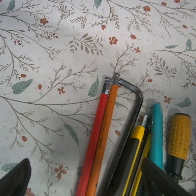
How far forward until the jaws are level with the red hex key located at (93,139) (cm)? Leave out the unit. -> 5
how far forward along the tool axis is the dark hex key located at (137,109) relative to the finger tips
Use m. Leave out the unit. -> 0.08
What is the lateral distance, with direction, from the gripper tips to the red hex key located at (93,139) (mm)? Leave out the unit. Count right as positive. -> 12
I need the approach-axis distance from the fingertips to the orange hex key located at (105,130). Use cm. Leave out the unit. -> 6
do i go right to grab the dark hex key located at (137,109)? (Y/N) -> Y
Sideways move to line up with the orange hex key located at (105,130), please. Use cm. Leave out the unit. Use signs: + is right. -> 3
